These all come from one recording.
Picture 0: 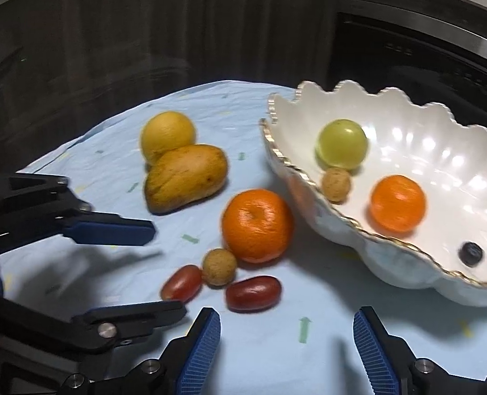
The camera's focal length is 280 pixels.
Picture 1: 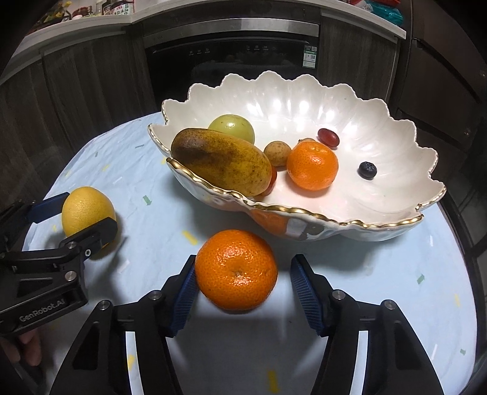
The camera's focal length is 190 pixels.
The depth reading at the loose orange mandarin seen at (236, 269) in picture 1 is 0.090 meters.
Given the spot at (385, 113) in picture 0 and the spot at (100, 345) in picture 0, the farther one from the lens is the spot at (385, 113) in picture 0.
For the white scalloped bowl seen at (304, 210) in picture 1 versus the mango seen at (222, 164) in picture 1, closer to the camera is the white scalloped bowl.
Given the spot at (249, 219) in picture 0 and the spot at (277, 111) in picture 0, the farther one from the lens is the spot at (277, 111) in picture 0.
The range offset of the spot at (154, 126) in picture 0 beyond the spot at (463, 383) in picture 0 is 0.184 meters.
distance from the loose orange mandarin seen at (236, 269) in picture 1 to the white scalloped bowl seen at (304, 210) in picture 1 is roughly 0.046 meters
